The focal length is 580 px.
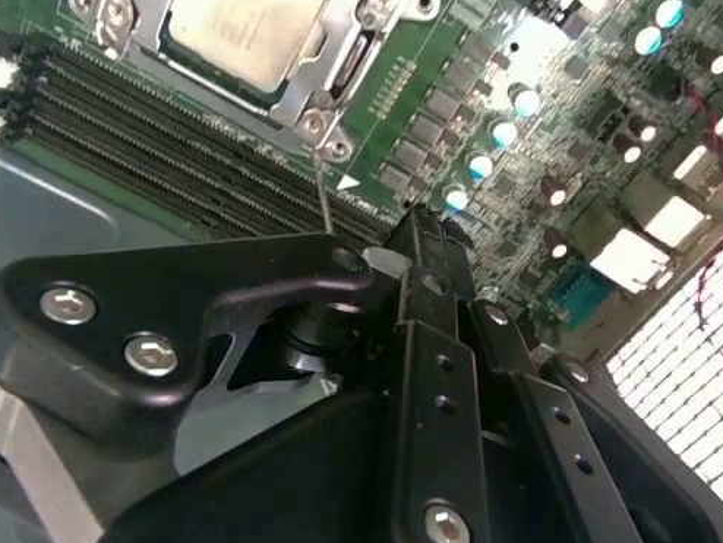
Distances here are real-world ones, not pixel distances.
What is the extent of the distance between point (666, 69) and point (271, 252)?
0.158 m

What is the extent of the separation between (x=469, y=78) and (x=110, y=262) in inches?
5.54

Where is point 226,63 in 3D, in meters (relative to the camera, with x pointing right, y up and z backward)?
(-0.043, 0.067, -0.188)

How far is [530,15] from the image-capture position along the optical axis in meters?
0.183

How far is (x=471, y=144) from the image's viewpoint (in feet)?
0.669

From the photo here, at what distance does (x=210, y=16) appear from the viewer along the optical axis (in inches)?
7.14

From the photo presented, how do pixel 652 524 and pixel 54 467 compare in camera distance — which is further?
pixel 652 524

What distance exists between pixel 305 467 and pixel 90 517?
2.4 cm

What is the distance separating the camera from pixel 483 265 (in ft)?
0.750

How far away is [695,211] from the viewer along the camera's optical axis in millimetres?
183

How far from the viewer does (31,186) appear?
8.29 inches

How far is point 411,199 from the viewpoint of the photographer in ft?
0.709

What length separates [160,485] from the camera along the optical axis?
2.67 inches

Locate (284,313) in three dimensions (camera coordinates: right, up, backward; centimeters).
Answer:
(-1.4, -0.8, -10.6)

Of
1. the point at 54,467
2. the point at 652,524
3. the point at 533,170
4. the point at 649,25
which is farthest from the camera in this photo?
the point at 533,170

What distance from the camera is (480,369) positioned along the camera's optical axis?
0.345ft

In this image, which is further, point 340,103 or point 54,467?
point 340,103

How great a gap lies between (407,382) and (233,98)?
0.471 ft

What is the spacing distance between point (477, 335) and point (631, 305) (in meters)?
0.117

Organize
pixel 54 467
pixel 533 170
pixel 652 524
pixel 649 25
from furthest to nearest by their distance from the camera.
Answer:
pixel 533 170 > pixel 649 25 > pixel 652 524 > pixel 54 467

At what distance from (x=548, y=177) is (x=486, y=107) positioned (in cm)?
3.4

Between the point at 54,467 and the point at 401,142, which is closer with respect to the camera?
the point at 54,467

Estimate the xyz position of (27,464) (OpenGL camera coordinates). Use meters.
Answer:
(-0.040, -0.023, -0.071)
